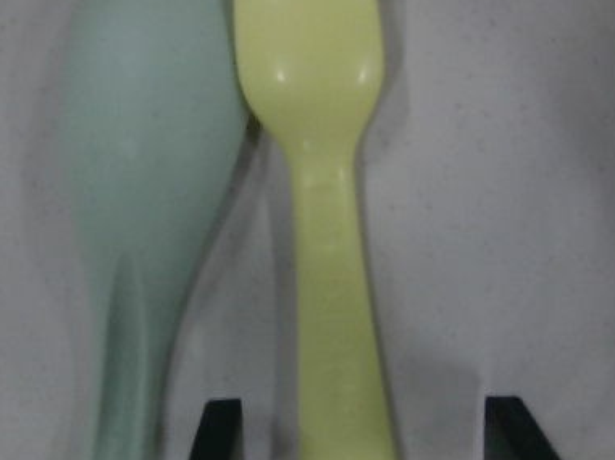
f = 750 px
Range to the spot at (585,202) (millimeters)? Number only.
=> 150
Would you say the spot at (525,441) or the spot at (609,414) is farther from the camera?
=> spot at (609,414)
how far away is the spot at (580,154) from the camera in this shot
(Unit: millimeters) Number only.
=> 147
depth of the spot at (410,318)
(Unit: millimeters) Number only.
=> 158
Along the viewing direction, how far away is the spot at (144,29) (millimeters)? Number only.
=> 131
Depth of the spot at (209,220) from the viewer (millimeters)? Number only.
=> 144
